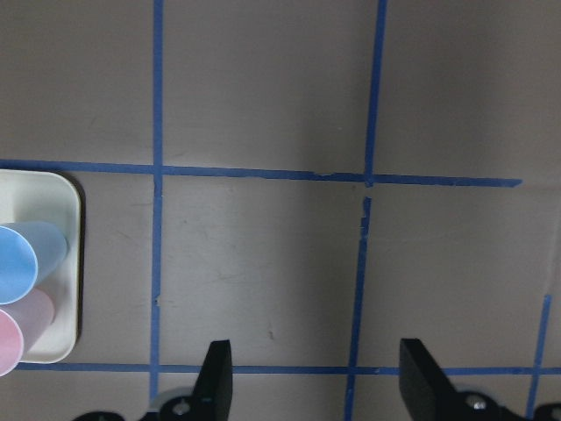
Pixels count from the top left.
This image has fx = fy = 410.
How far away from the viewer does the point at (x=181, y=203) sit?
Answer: Roughly 0.463 m.
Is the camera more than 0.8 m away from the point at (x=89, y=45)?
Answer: no
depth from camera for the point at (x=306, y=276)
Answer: I'd say 0.485 m.
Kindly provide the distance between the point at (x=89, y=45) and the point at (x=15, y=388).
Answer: It comes to 0.409 m.
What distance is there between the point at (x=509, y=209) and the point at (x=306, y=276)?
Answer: It comes to 0.258 m.
